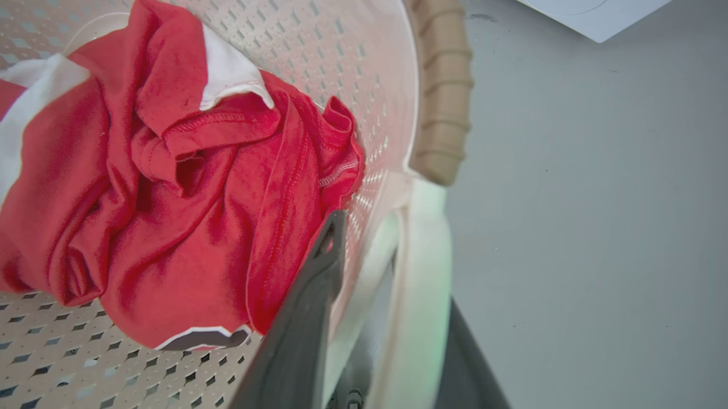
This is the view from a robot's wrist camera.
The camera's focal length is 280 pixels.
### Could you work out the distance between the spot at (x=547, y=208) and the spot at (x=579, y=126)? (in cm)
14.4 cm

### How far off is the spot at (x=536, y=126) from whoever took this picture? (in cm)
44.4 cm

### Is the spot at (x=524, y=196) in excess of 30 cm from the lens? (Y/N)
Y

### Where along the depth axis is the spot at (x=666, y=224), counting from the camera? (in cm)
44.3 cm

